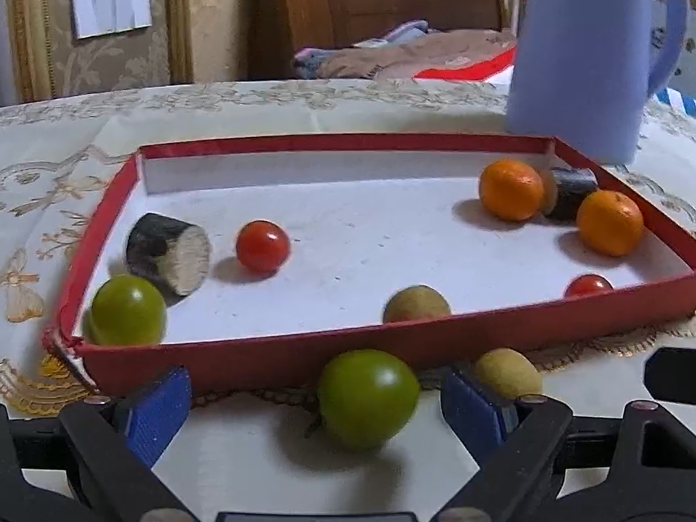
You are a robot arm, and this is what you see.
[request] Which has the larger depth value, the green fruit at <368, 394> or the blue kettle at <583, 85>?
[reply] The blue kettle.
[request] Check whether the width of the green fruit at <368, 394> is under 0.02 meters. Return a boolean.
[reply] False
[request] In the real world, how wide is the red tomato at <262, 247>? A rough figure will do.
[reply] 0.03 meters.
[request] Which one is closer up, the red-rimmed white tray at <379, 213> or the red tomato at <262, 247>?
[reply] The red tomato.
